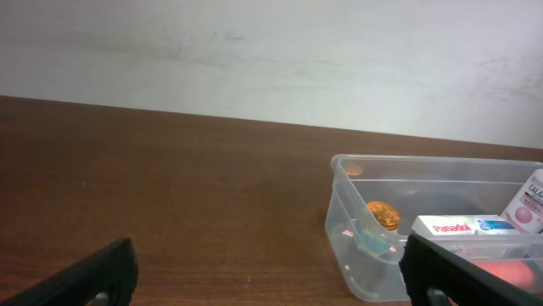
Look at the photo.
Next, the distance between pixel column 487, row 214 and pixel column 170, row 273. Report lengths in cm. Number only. 44.2
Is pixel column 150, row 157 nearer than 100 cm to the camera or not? Yes.
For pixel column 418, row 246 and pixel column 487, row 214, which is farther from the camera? pixel column 487, row 214
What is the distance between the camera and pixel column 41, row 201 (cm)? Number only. 33.3
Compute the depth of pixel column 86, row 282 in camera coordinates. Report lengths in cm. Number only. 7.0
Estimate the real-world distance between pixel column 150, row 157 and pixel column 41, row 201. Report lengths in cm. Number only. 15.2
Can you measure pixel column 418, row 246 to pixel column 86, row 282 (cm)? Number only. 9.5
